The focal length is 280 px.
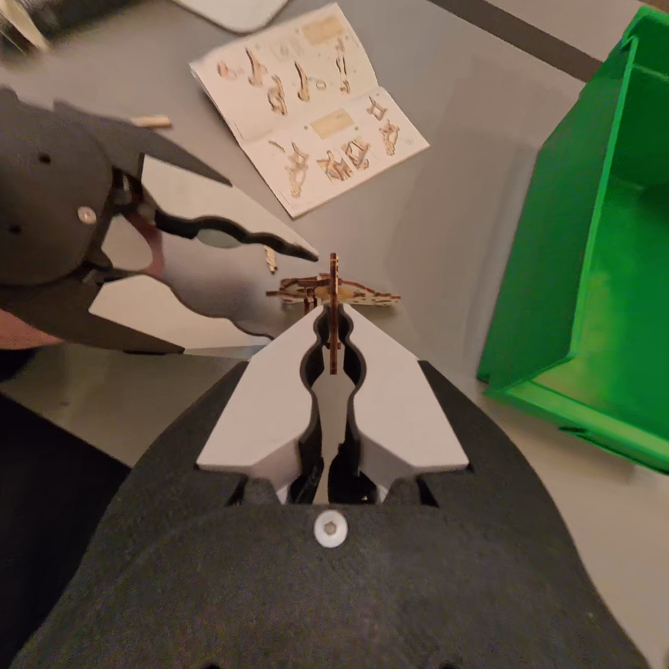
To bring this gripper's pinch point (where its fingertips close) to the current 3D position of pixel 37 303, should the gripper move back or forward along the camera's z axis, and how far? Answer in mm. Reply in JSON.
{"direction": "back", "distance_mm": 40}

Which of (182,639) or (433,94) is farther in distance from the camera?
(433,94)

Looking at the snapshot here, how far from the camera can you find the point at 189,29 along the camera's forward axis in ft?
0.957

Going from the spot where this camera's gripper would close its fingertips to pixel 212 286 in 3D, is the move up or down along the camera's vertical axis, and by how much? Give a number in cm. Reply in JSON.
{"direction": "up", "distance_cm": 2.5}

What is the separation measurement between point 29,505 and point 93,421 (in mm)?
69

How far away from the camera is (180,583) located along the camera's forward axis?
4.3cm

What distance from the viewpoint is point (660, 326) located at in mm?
257

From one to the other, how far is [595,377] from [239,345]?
0.955 ft

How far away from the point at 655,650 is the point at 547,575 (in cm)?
29.9

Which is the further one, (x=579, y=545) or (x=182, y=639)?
(x=579, y=545)

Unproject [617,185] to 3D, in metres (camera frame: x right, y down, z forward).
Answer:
(0.295, -0.156, 0.292)

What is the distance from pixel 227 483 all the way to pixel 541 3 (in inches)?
23.89

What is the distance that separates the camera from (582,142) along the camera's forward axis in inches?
8.13

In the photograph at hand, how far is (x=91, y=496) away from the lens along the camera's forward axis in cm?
21.6

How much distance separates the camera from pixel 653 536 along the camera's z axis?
21.4cm

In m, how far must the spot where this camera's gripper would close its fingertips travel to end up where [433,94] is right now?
0.305

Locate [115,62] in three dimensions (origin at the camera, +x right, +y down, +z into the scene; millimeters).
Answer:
(-214, -265, 274)

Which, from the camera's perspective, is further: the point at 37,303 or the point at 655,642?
the point at 655,642

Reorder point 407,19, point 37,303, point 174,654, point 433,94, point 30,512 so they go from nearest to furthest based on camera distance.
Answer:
point 174,654
point 37,303
point 30,512
point 433,94
point 407,19

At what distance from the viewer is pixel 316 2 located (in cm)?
31.7

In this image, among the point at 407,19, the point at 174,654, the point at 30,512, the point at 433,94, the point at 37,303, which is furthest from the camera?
the point at 407,19

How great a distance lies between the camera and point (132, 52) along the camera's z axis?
0.912 feet

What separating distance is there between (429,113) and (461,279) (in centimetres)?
18.8

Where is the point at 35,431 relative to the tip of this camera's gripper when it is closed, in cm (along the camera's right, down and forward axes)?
(-21.6, 8.4, 4.9)

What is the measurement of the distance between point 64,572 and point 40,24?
47.0cm

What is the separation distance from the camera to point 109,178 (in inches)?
4.81

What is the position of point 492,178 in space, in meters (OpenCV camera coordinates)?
(0.160, -0.158, 0.284)
